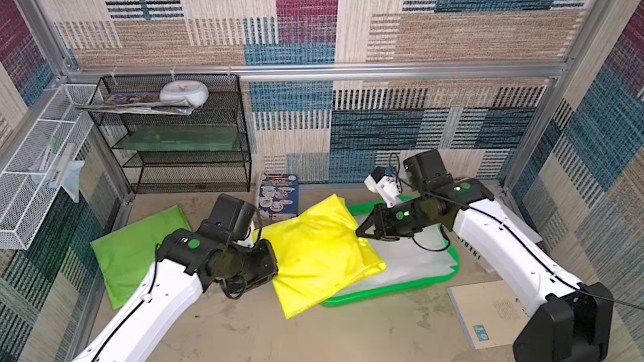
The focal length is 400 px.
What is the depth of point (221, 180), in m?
1.239
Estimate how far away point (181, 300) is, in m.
0.497
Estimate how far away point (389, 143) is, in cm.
116.5
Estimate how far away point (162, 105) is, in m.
0.815
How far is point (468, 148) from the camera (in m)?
1.175
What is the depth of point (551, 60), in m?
0.961
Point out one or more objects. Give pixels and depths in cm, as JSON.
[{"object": "black wire shelf rack", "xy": [175, 133], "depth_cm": 108.0}, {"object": "magazine on rack", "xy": [126, 102], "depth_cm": 93.9}, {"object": "white bowl on rack", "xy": [194, 93], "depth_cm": 90.1}]
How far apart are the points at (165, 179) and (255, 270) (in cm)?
68.8
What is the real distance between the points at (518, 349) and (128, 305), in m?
0.503
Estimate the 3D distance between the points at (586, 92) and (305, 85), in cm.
65.5
